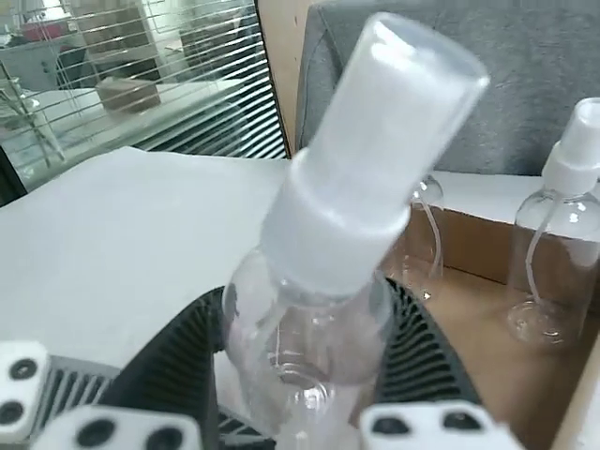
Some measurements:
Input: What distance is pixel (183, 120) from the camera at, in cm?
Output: 96.6 cm from the camera.
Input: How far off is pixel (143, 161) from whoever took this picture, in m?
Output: Depth: 0.667 m.
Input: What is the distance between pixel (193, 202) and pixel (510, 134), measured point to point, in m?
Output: Just about 0.356 m.
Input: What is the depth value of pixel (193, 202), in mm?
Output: It's 514 mm away.
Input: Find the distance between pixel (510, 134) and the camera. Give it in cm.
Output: It's 40.9 cm away.
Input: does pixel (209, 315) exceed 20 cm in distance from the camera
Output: no
